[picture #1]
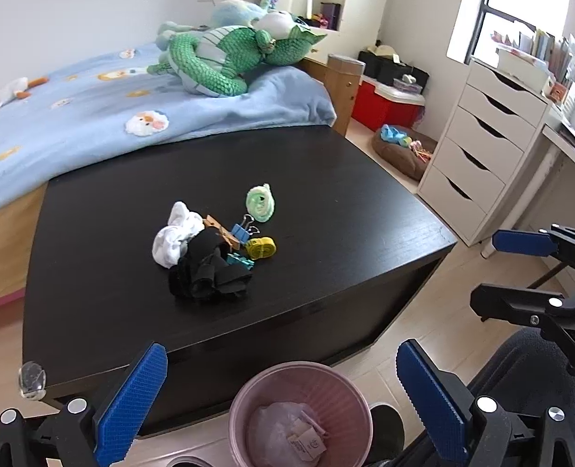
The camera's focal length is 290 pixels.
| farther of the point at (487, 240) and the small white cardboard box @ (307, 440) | the point at (487, 240) |
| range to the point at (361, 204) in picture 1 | 0.409 m |
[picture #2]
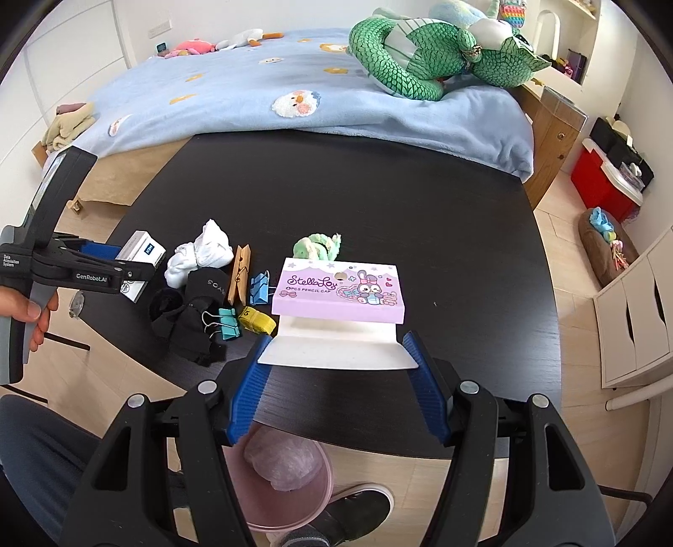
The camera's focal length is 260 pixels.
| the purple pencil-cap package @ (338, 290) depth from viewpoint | 0.128 m |
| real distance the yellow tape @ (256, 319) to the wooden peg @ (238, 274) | 0.052 m |
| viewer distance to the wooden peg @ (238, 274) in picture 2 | 0.220 m |
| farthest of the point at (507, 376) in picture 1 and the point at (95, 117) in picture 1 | the point at (95, 117) in picture 1 |
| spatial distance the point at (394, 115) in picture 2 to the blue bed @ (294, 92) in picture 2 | 0.185 m |
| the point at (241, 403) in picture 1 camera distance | 0.345 m |
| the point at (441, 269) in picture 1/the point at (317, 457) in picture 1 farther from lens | the point at (441, 269) in picture 1 |
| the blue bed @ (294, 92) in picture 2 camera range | 0.369 m |
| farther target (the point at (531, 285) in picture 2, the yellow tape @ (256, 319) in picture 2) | the point at (531, 285) in picture 2 |
